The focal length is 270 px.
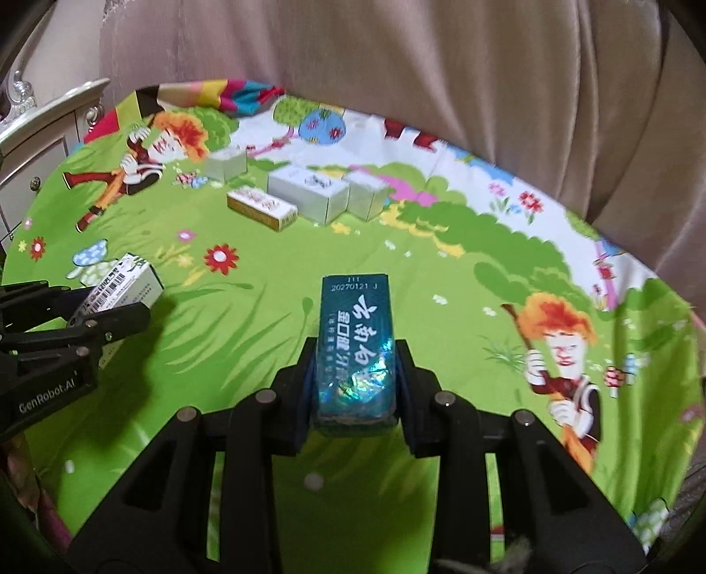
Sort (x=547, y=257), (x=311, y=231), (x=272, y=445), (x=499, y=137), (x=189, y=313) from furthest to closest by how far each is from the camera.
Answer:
(x=499, y=137), (x=547, y=257), (x=311, y=231), (x=189, y=313), (x=272, y=445)

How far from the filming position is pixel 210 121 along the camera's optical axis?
1.233ft

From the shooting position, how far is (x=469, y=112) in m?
0.340

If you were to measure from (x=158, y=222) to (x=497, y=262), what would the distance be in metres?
0.387

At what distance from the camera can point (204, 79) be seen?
402mm

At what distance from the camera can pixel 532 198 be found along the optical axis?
0.354 meters

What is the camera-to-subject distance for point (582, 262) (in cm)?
29.3

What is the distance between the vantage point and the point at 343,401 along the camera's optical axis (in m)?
0.082

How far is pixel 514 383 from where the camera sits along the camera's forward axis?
17.2 centimetres

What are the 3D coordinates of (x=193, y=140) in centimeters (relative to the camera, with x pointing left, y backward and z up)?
(27.2, -35.3, 22.5)

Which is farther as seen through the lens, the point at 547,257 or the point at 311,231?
the point at 547,257

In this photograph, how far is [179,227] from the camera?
23.9 centimetres

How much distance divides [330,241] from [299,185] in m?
0.068

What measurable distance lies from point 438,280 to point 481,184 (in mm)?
225

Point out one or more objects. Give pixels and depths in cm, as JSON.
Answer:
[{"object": "teal box", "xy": [356, 349], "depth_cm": 9.4}, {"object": "small silver box", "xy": [226, 164], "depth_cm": 30.2}, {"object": "gold box", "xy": [261, 208], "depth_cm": 25.5}]

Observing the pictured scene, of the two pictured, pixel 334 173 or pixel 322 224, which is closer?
pixel 322 224

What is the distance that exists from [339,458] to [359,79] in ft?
1.649

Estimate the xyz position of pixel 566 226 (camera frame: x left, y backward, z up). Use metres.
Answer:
(-0.330, -0.328, 0.077)
